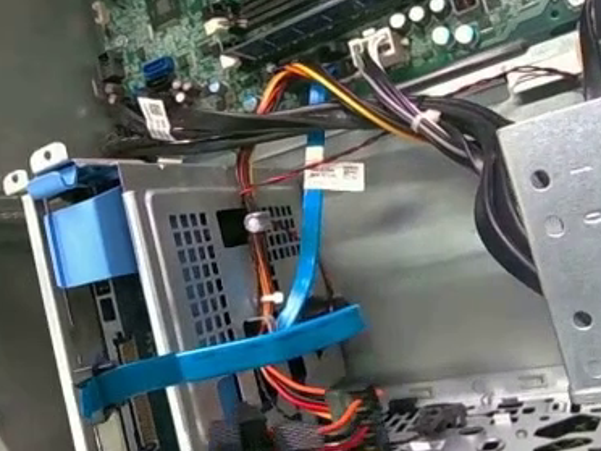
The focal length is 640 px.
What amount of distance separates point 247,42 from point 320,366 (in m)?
0.157

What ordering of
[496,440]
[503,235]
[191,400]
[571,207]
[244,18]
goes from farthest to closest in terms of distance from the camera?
[244,18]
[496,440]
[191,400]
[503,235]
[571,207]

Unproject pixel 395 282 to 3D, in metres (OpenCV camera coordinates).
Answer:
(0.046, 0.028, 0.328)

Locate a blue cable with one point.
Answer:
(238, 354)

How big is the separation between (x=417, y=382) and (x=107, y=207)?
191 millimetres

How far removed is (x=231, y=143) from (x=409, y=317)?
12.7 centimetres

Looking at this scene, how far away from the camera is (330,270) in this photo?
34.3 centimetres

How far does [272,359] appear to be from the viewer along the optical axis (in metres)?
0.161

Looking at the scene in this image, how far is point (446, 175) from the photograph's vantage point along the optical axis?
31.4 cm

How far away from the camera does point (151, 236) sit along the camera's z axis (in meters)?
0.213

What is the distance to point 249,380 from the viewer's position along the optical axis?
0.249m

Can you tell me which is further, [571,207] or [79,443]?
[79,443]

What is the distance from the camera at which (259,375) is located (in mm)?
256

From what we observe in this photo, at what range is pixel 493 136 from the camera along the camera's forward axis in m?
0.221

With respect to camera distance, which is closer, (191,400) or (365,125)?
(191,400)

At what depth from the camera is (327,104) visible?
27.1 centimetres

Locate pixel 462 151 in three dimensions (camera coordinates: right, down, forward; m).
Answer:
(0.056, -0.026, 0.233)

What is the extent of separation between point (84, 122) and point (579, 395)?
0.912ft
